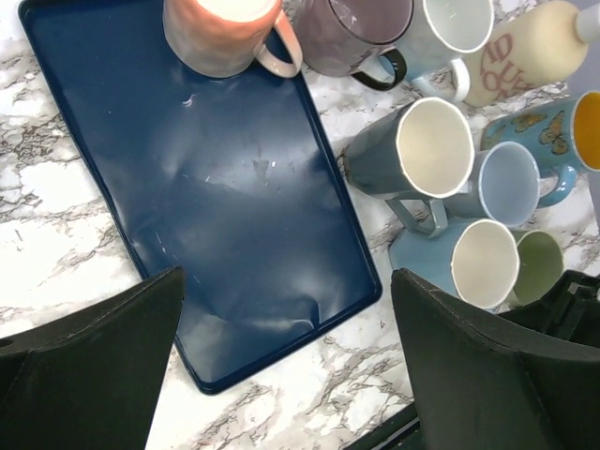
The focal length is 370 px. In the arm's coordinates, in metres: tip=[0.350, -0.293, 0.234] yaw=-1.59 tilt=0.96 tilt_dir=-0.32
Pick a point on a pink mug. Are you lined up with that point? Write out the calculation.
Pink mug: at (217, 37)
Where the gripper would land if lowered straight down: (208, 255)
Offset right in the image ≈ -0.005 m (measured in the arm's xy plane; from this camera angle, the point appears right of the landing spot)
Offset up in the image ≈ 0.167 m
Image right, in the arm's axes = (cos(yaw), sin(yaw)) = (cos(-1.59), sin(-1.59)) = (-0.019, -1.000)
Image up, in the arm's axes = (-sin(yaw), cos(yaw)) = (1.000, -0.019)
Move = offset right × image right + offset up × image up = -0.005 × (-0.019, -1.000) + 0.167 × (1.000, -0.019) = (0.167, 0.002) m
Goal = tip + move = (0.350, -0.293) + (0.167, 0.002) = (0.517, -0.291) m
Length of the move = √(0.167² + 0.002²) = 0.167 m
Lined up (within 0.02 m)? 0.167 ≥ 0.02, so no
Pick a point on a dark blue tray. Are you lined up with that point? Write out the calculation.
Dark blue tray: at (216, 172)
Where the gripper would land if lowered straight down: (208, 255)
Offset right in the image ≈ 0.007 m
Offset up in the image ≈ 0.078 m
Image right, in the arm's axes = (cos(yaw), sin(yaw)) = (cos(-1.59), sin(-1.59)) = (-0.019, -1.000)
Image up, in the arm's axes = (-sin(yaw), cos(yaw)) = (1.000, -0.019)
Move = offset right × image right + offset up × image up = 0.007 × (-0.019, -1.000) + 0.078 × (1.000, -0.019) = (0.078, -0.008) m
Goal = tip + move = (0.350, -0.293) + (0.078, -0.008) = (0.428, -0.301) m
Length of the move = √(0.078² + (-0.008)²) = 0.078 m
Lined up (within 0.02 m)? 0.078 ≥ 0.02, so no
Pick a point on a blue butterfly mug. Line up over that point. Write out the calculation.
Blue butterfly mug: at (559, 130)
Where the gripper would land if lowered straight down: (208, 255)
Offset right in the image ≈ 0.339 m
Offset up in the image ≈ 0.127 m
Image right, in the arm's axes = (cos(yaw), sin(yaw)) = (cos(-1.59), sin(-1.59)) = (-0.019, -1.000)
Image up, in the arm's axes = (-sin(yaw), cos(yaw)) = (1.000, -0.019)
Move = offset right × image right + offset up × image up = 0.339 × (-0.019, -1.000) + 0.127 × (1.000, -0.019) = (0.121, -0.341) m
Goal = tip + move = (0.350, -0.293) + (0.121, -0.341) = (0.471, -0.634) m
Length of the move = √(0.121² + (-0.341)²) = 0.362 m
Lined up already (within 0.02 m)? 0.362 ≥ 0.02, so no
